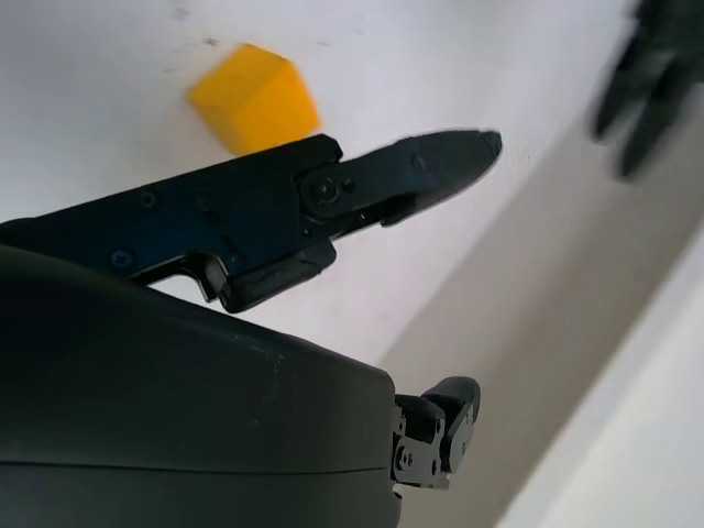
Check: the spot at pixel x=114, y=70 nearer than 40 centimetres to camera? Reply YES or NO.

YES

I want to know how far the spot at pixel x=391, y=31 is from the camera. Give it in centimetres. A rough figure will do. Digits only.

36

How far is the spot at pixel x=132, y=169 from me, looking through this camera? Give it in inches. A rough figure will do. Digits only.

10

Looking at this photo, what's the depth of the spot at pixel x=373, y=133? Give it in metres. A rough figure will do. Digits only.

0.41

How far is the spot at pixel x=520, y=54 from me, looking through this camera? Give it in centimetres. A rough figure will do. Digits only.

54

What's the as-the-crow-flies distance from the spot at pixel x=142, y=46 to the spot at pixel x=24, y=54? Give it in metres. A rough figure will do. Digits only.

0.05

